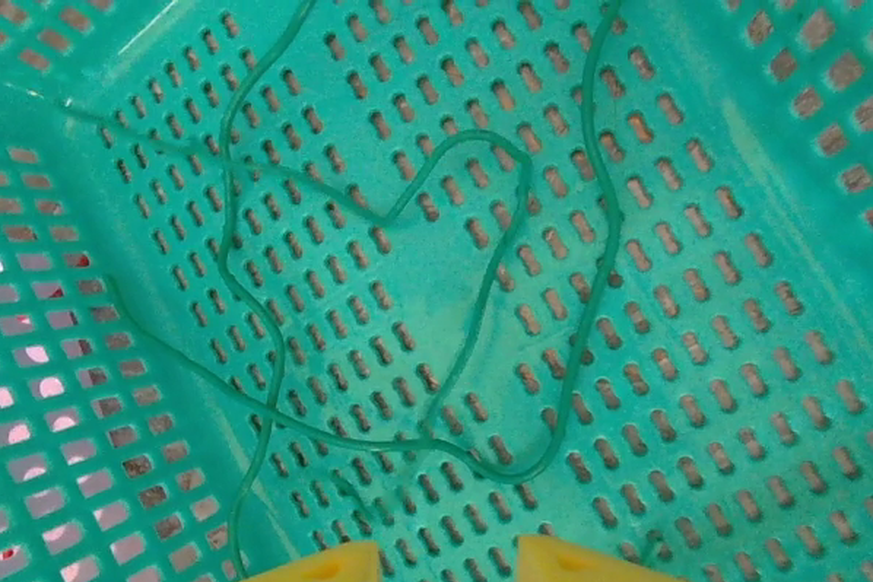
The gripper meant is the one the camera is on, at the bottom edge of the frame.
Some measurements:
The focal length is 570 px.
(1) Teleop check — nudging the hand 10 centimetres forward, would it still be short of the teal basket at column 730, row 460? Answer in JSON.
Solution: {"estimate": false}
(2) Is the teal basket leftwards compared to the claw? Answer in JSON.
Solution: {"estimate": false}
